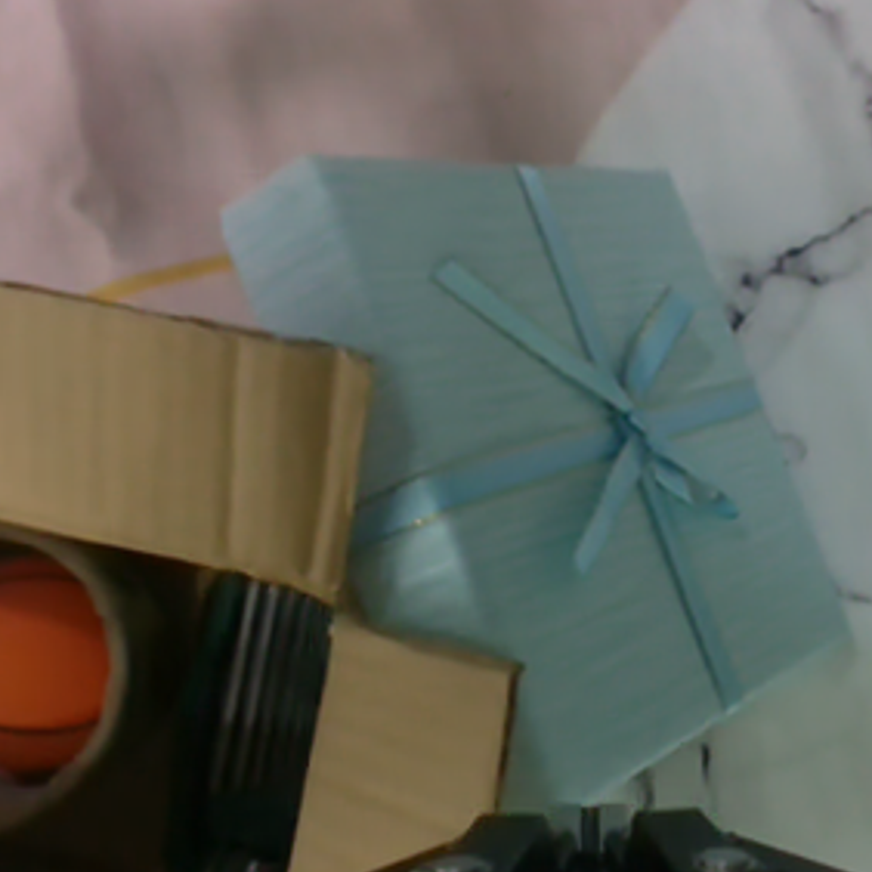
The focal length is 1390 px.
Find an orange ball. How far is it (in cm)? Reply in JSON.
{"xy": [10, 657], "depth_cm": 37.6}
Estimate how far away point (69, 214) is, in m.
0.44
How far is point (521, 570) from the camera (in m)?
0.30
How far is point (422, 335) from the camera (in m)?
0.30
